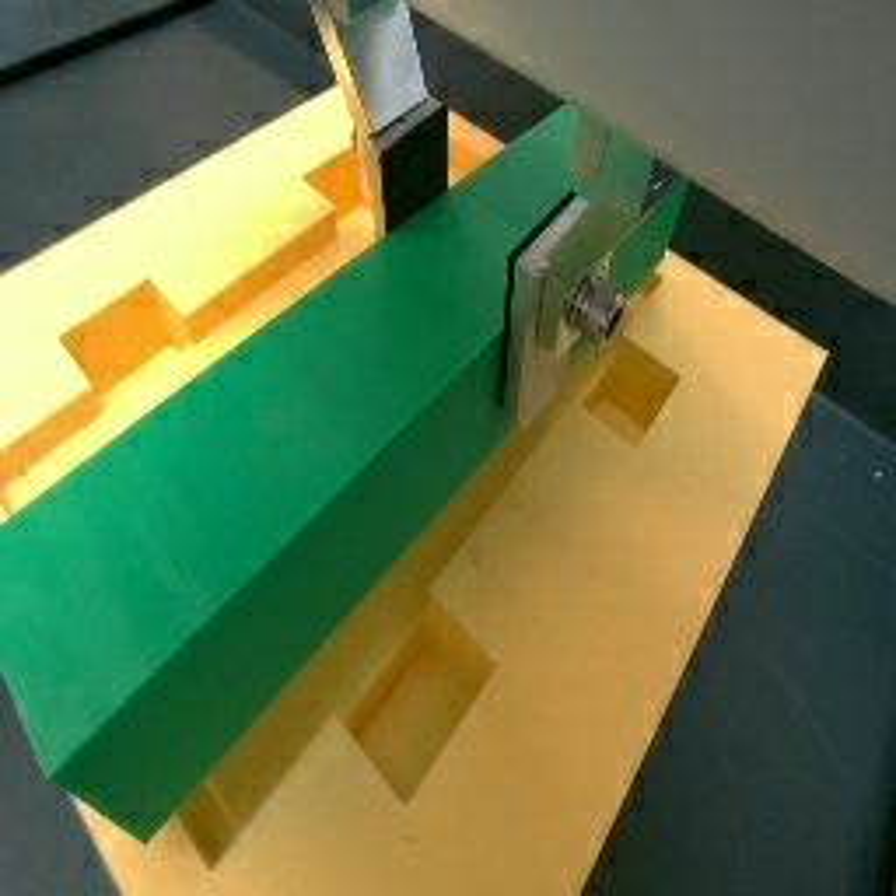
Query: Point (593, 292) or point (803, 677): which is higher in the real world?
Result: point (593, 292)
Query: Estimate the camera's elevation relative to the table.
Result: around 0.183 metres
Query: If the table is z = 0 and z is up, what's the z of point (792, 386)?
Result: around 0.055 metres
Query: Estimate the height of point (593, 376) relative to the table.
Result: around 0.046 metres
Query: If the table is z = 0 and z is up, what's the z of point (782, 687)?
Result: around 0.000 metres
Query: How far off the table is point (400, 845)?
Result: around 0.054 metres
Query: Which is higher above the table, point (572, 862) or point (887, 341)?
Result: point (572, 862)
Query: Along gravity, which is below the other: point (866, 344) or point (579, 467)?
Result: point (866, 344)
